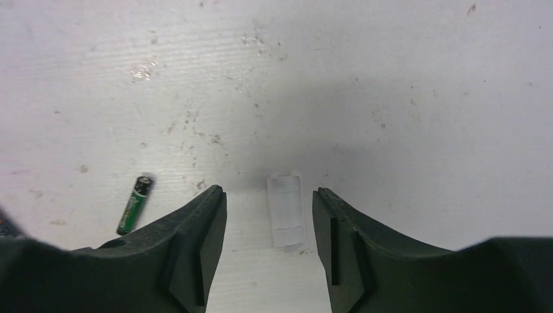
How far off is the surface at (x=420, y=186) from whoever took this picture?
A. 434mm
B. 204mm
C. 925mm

B.

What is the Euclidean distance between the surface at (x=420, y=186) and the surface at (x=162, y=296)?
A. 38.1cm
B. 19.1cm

B.

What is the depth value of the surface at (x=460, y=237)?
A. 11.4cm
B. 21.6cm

B.

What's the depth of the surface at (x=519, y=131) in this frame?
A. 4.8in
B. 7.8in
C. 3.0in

B.

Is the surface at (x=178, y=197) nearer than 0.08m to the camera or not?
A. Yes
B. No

B.

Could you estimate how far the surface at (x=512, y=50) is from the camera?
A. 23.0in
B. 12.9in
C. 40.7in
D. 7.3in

D.

